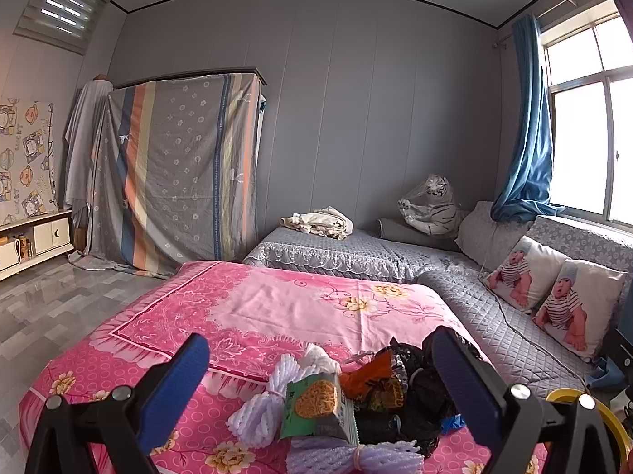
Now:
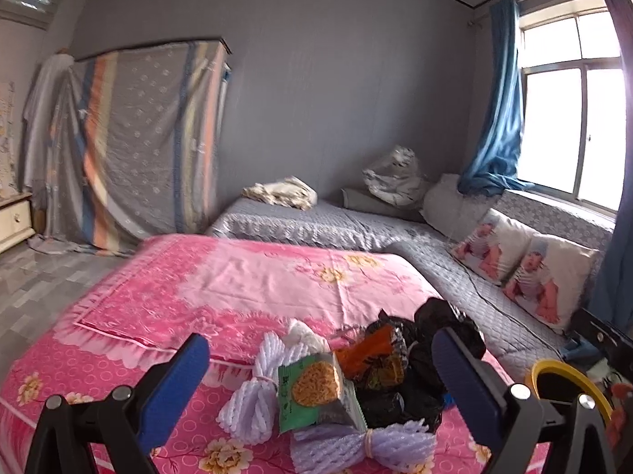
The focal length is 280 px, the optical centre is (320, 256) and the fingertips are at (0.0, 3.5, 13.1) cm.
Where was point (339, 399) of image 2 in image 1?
[334, 413]
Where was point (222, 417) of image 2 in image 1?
[231, 421]
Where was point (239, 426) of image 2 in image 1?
[245, 430]
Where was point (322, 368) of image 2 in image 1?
[323, 386]
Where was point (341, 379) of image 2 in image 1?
[339, 397]
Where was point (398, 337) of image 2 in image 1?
[398, 362]
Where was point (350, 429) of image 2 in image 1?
[343, 443]
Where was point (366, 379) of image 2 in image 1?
[368, 400]
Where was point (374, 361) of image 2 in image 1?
[375, 384]
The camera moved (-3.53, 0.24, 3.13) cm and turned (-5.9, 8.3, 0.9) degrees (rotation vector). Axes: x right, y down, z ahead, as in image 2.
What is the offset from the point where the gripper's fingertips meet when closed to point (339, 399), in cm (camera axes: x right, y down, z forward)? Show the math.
Same point in image 1: (334, 413)
Lens distortion: large, but it has little effect on this depth
Without the rotation = (334, 413) rotated by (5.9, -8.3, -0.9) degrees = (296, 377)
Parallax in x = 296 - 339 = -43 px
Pixels from centre = 296 - 320 = -24 px
Depth = (focal length * move right - pixels from centre * move ahead) / parallax = (280 * (-3.53) - (-24) * 3.13) / (-43) = (-988.4 - (-75.12)) / (-43) = -913.28 / (-43) = 21.2 cm
Right of the camera ≈ 1.5 cm
Down from the camera ≈ 12.0 cm
From the fingertips = (right, down, depth) - fingertips = (1.5, 12.0, 21.2) - (0.0, 3.5, 13.1) = (1.5, 8.5, 8.1) cm
Between the fingers? no
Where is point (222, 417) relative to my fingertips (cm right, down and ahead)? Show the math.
Same point in image 1: (231, 421)
Lens distortion: large, but it has little effect on this depth
Without the rotation = (231, 421) rotated by (5.9, -8.3, -0.9) degrees = (193, 394)
Parallax in x = 193 - 222 = -29 px
Pixels from centre = 193 - 320 = -127 px
Depth = (focal length * move right - pixels from centre * move ahead) / parallax = (280 * (-3.53) - (-127) * 3.13) / (-29) = (-988.4 - (-397.51)) / (-29) = -590.89 / (-29) = 20.4 cm
Right of the camera ≈ -8.6 cm
Down from the camera ≈ 14.1 cm
From the fingertips = (right, down, depth) - fingertips = (-8.6, 14.1, 20.4) - (0.0, 3.5, 13.1) = (-8.6, 10.6, 7.3) cm
Between the fingers? no
